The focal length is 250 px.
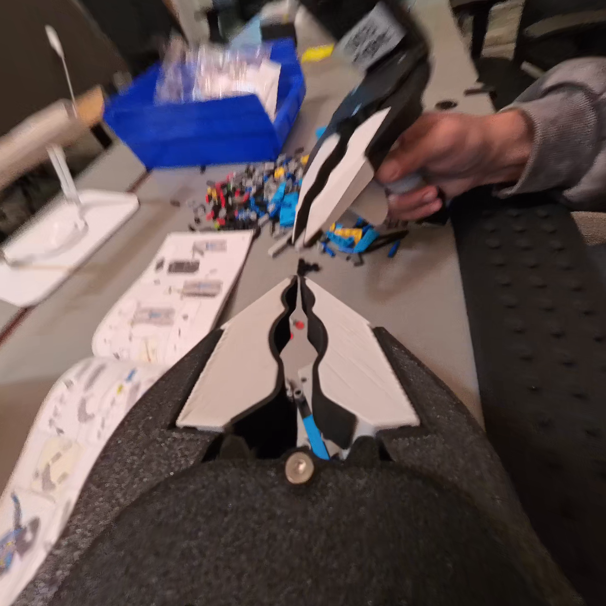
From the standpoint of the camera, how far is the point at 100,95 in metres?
0.339

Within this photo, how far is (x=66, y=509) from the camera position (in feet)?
0.618

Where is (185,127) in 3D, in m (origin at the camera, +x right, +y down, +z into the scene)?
(-0.182, -0.272, 0.394)

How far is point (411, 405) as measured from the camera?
2.68 inches

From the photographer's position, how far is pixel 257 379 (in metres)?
0.075

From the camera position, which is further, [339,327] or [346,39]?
[346,39]

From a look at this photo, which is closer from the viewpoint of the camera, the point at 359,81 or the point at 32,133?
the point at 32,133

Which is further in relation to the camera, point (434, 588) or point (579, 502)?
point (579, 502)

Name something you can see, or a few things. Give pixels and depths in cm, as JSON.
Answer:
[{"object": "black studded mat", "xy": [531, 328], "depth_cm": 18.9}, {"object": "open instruction booklet", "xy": [183, 288], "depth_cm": 28.8}, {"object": "blue bin", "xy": [203, 121], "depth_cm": 38.1}]

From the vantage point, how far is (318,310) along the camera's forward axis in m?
0.105

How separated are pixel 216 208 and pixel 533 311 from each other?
37.8cm

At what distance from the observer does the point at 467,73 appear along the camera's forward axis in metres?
0.484

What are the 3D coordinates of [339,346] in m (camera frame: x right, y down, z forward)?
(0.012, 0.015, 0.087)

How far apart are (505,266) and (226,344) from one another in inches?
9.72

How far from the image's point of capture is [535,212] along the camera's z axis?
24.6 cm

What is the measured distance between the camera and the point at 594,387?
162mm

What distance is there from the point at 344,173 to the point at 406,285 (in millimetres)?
132

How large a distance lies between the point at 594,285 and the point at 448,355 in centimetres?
12.2
